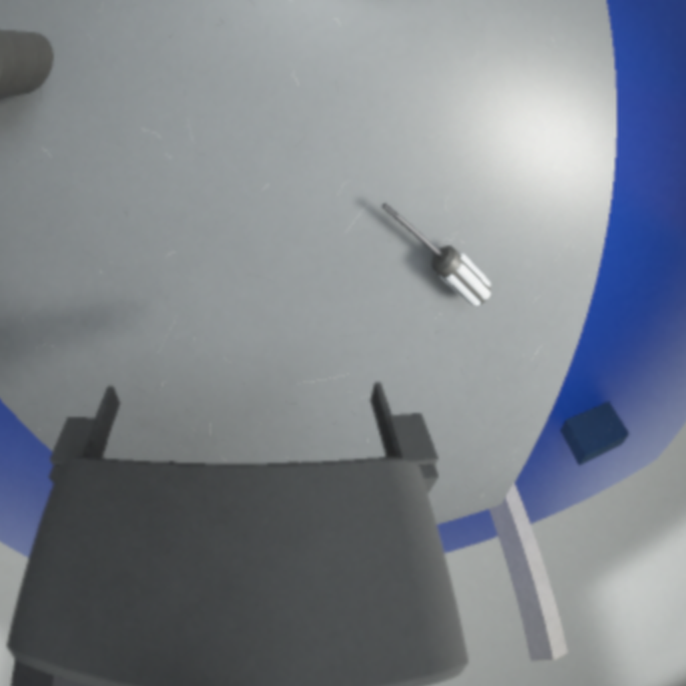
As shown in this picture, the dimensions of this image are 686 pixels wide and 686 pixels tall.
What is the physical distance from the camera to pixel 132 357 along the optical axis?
0.234 metres

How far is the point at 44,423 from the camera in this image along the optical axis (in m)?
0.264

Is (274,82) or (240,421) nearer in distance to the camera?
(274,82)

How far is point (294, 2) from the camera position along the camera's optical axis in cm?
11.9

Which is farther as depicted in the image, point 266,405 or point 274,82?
point 266,405

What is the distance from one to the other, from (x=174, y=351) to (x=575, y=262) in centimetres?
31.6

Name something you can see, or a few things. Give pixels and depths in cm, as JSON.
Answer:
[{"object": "screwdriver", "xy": [451, 266], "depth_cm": 21.0}]

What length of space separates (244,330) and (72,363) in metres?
0.143

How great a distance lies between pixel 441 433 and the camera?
362mm

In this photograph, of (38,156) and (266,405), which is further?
(266,405)

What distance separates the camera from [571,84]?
6.38 inches

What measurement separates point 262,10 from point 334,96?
57mm

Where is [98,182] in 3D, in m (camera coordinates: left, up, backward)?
(0.129, 0.089, -0.153)

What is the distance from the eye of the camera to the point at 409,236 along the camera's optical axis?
0.215 metres

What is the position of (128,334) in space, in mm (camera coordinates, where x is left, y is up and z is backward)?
(146, 6, -220)

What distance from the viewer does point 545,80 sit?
6.30 inches

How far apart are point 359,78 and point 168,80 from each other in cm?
9.5

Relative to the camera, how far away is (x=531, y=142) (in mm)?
186
